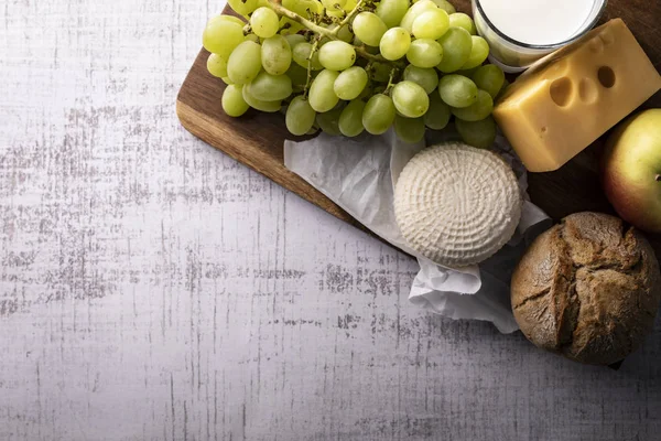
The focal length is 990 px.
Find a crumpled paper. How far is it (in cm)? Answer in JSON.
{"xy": [372, 206], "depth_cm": 62.3}
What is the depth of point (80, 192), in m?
0.67
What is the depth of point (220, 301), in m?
0.67
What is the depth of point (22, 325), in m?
0.67
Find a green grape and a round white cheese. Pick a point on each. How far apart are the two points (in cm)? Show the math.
Green grape: pixel (455, 49), depth: about 56.1 cm
Round white cheese: pixel (457, 204), depth: about 59.1 cm
Difference in the image plane: about 8.7 cm
Depth difference = 59.1 - 56.1 = 3.0 cm
Total distance = sqrt(difference in the image plane^2 + depth difference^2) = sqrt(8.7^2 + 3.0^2) = 9.2 cm
